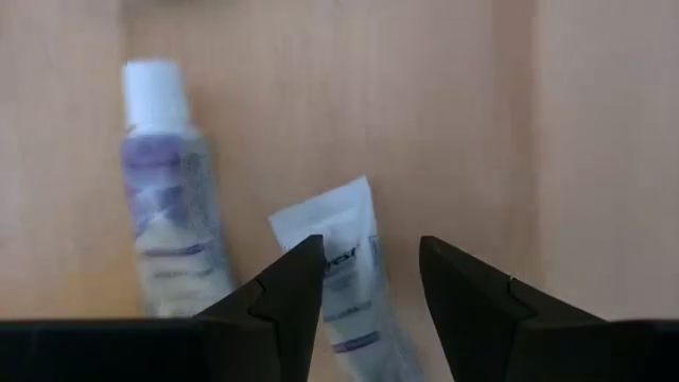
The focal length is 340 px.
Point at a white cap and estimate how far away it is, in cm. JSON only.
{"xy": [156, 105], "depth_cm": 9.5}
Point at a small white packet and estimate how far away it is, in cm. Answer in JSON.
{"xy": [335, 215], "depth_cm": 11.3}
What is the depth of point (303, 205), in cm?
11.7
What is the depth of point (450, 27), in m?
0.111
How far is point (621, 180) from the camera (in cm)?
11.1
